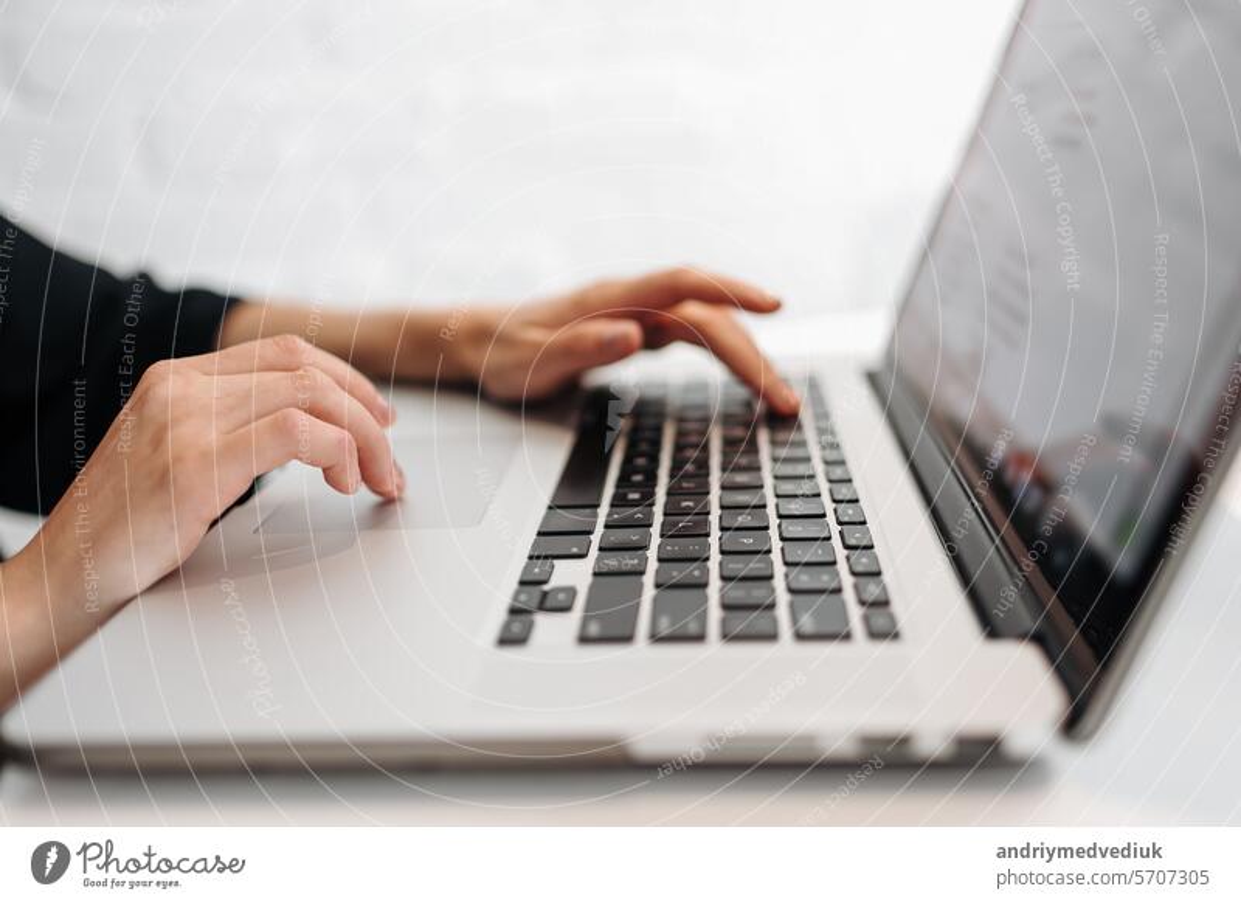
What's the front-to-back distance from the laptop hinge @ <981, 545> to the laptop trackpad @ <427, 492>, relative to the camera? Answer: 6.1 centimeters
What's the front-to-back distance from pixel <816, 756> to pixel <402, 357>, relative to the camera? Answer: 23.0 centimeters
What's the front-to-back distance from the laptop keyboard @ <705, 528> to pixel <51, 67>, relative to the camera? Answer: 9.0 centimeters
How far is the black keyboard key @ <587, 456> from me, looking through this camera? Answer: 44.5 centimeters
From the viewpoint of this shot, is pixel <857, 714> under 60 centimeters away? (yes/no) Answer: yes
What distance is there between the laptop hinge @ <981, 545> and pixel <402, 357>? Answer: 27.1 centimeters
